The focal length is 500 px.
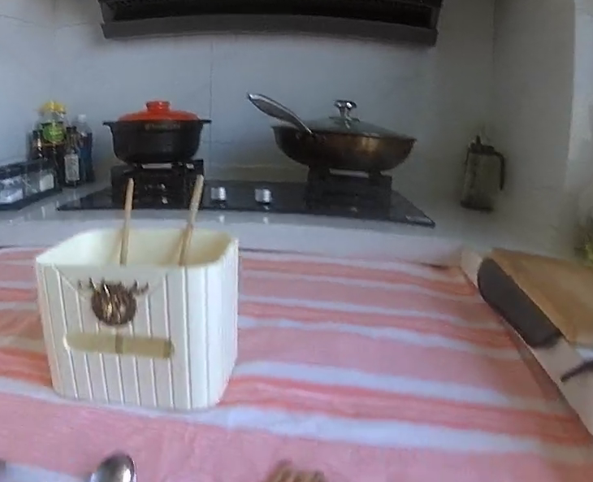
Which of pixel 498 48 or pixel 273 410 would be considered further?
pixel 498 48

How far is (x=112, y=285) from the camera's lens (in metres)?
0.361

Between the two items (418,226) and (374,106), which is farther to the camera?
(374,106)

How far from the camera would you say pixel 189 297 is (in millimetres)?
363

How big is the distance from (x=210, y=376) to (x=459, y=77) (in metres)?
1.228

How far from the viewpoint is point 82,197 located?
1.065 m

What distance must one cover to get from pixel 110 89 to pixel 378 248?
956mm

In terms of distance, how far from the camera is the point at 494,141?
1.285 m

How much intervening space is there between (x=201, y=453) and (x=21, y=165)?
0.984 meters

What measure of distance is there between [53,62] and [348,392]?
53.78 inches

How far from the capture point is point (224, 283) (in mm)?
395

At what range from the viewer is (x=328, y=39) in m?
1.319

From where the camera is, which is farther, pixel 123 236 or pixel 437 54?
pixel 437 54

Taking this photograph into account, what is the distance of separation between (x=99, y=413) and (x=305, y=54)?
3.890 ft

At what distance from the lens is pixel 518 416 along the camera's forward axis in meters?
0.410

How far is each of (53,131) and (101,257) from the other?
0.960 metres

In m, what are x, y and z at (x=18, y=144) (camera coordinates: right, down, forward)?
(-0.721, -0.299, 1.178)

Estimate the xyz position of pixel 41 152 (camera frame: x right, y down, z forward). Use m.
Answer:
(-0.676, -0.276, 1.228)

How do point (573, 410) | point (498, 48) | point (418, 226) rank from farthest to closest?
point (498, 48), point (418, 226), point (573, 410)

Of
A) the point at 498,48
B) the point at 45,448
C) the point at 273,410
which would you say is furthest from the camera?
the point at 498,48

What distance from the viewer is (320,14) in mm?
1229

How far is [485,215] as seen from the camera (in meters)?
1.185

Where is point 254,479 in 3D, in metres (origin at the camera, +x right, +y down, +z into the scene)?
(-0.027, 0.161, 0.312)
